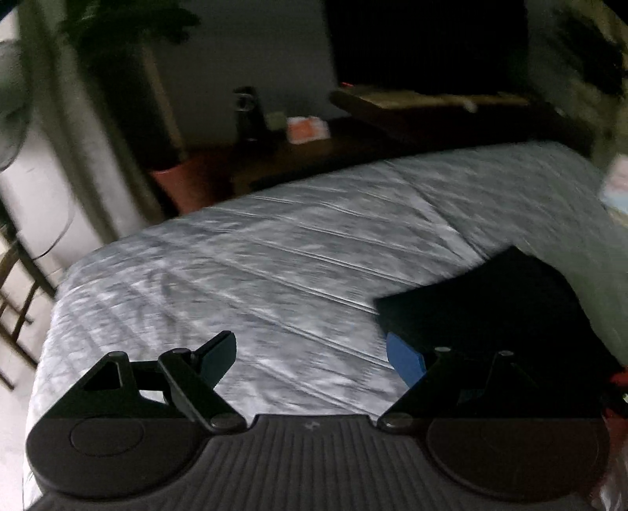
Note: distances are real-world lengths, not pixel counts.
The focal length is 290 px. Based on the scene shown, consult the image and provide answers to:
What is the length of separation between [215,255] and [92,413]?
30.0 centimetres

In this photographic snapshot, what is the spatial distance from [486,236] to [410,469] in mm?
321

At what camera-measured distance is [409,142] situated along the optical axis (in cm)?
78.2

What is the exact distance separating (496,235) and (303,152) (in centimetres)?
64.4

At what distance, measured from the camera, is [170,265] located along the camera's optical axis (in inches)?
13.58

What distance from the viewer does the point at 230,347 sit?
12.8 centimetres

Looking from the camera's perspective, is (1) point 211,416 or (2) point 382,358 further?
(2) point 382,358

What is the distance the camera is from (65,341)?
276 mm

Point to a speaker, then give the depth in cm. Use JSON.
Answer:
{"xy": [247, 114], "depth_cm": 80.1}

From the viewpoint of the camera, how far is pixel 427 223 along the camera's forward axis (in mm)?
325

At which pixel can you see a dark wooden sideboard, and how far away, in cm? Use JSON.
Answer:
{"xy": [353, 137], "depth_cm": 84.1}

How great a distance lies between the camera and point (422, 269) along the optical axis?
27.7cm

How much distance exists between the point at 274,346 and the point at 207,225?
23.1cm

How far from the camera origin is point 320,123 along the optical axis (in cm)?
83.4

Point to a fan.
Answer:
[12, 133]

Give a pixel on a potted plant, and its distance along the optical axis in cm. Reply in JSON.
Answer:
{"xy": [176, 181], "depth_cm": 71.3}

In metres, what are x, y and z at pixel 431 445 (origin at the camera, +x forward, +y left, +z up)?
(0.049, -0.025, -0.036)

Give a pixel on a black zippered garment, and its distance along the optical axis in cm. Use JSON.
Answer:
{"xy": [494, 307], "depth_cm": 22.7}

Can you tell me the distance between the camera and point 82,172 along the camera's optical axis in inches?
25.62

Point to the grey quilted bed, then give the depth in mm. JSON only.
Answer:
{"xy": [274, 267], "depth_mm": 311}

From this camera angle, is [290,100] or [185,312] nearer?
[185,312]

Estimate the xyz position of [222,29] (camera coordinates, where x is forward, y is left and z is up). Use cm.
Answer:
(70.7, 30.2, 80.6)

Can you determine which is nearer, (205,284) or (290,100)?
(205,284)
